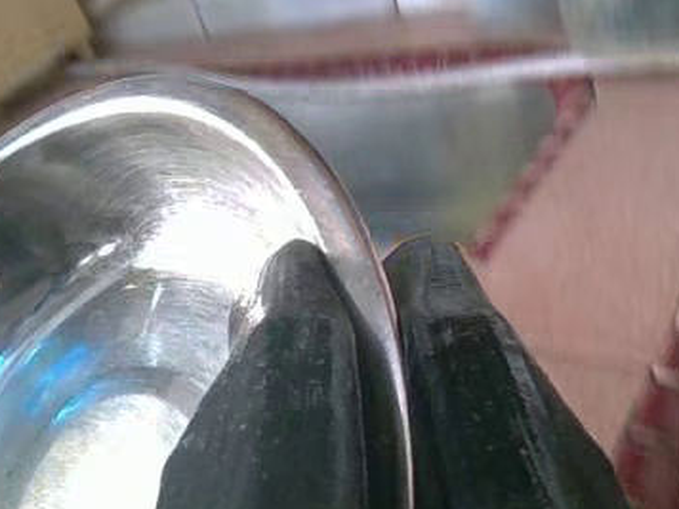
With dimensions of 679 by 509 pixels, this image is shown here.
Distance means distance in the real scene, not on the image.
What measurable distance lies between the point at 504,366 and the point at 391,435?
12mm

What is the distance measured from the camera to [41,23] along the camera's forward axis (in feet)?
2.013

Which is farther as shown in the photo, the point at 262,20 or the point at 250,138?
the point at 262,20

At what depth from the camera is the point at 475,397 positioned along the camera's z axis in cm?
6.9

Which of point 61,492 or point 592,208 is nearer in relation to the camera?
point 61,492

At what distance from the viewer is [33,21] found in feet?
1.996

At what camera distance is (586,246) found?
0.247 meters

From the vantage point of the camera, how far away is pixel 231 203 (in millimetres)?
141

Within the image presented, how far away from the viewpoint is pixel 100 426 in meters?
0.158

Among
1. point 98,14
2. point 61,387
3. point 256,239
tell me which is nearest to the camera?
point 256,239

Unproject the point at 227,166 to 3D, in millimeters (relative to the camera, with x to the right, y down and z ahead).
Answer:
(-20, -15, 133)

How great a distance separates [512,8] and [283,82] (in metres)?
0.153

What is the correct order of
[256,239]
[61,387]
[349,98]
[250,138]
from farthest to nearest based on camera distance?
[349,98] → [61,387] → [256,239] → [250,138]

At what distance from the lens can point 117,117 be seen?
0.139 metres

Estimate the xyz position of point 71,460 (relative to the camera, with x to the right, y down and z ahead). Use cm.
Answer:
(-5.6, 4.3, 15.9)

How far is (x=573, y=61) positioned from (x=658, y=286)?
0.154 metres

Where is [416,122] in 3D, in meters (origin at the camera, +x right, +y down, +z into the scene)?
(0.042, -0.073, 0.428)

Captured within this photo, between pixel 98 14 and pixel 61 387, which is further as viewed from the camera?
pixel 98 14

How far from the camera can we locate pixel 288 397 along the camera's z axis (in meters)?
0.066

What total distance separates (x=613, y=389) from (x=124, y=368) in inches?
4.74

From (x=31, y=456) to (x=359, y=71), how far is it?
13.05 inches

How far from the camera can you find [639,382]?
7.77 inches

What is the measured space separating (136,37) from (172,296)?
1.893 feet
